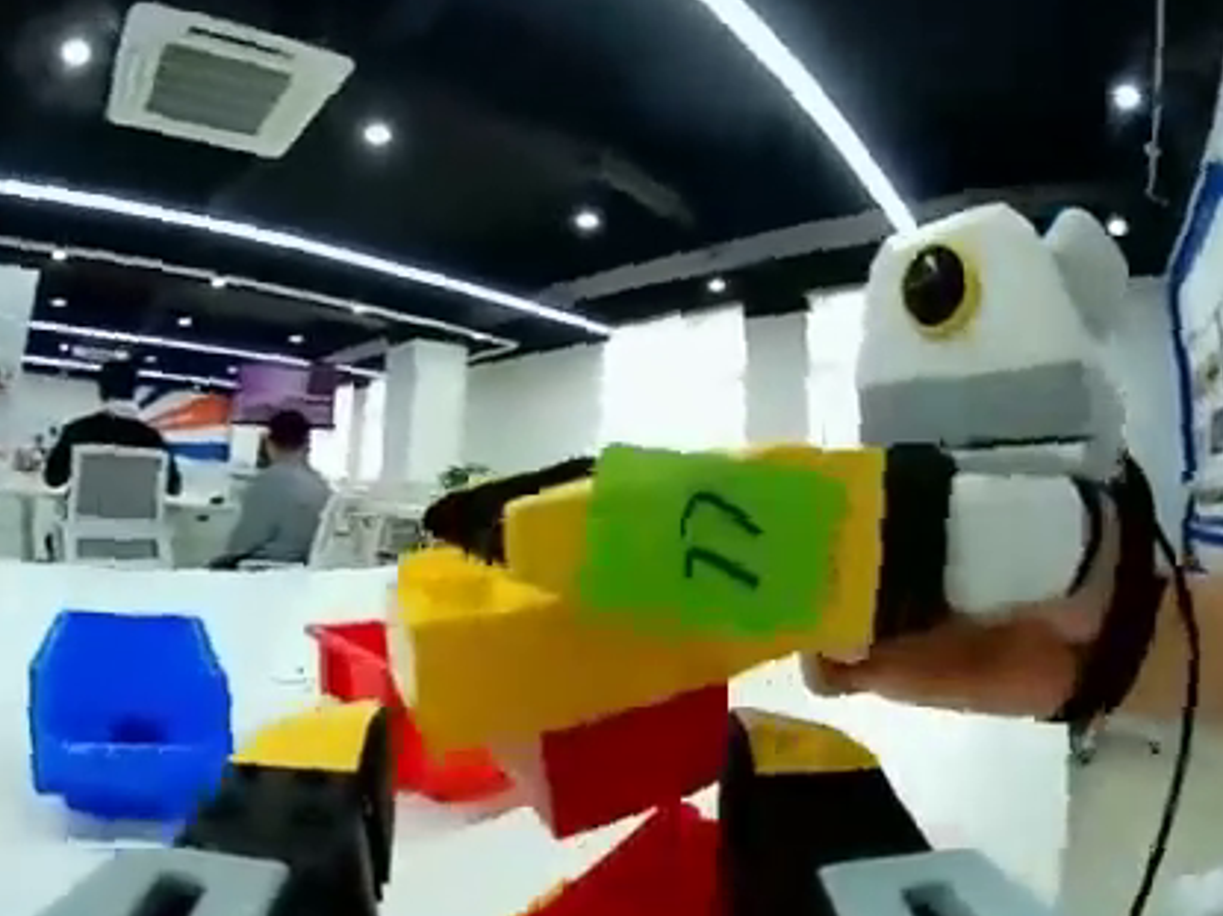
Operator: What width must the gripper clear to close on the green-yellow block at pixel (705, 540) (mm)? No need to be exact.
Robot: 19 mm
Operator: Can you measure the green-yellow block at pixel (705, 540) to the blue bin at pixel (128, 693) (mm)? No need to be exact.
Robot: 434 mm
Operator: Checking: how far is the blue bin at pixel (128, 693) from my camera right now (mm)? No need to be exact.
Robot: 332 mm
